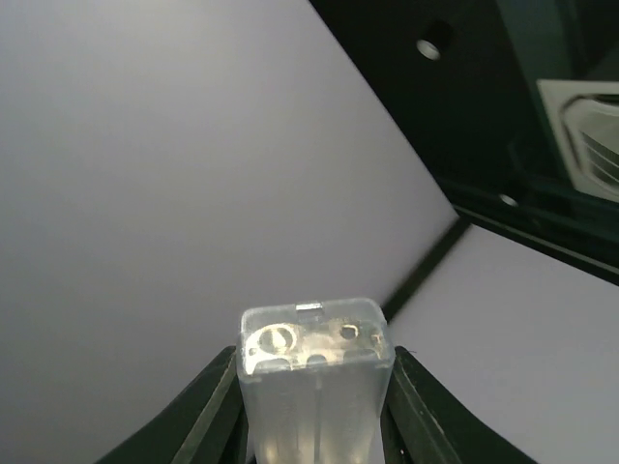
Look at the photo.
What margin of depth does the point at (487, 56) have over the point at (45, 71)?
158.8 cm.
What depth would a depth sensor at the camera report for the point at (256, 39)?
52.7 cm.
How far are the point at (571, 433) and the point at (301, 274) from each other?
48.6 cm.
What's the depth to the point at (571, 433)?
54.9 cm.
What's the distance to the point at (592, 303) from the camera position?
62.7 cm.
